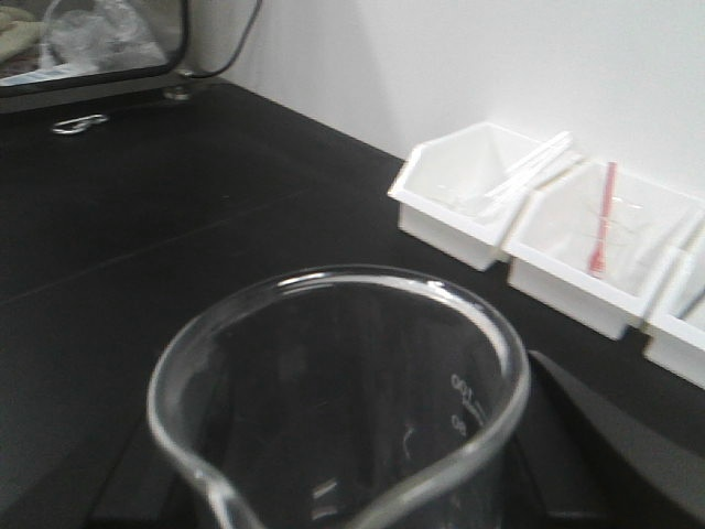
(1) Give me the range from the camera to point <243, 510>. Give it in centimeters. Answer in JSON.
Solution: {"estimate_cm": 9.5}
(2) How far is point <541, 50> from where the picture was taken? Give it in centimeters. Answer in JSON.
Solution: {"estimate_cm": 73.6}
(3) Depth reading at point <663, 411>? Give it in centimeters. Answer in JSON.
Solution: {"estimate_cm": 50.7}
(4) Compute the depth difference, point <533, 47> minus point <340, 327>. Give it in centimeters. Answer in JSON.
Solution: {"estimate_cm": 62.3}
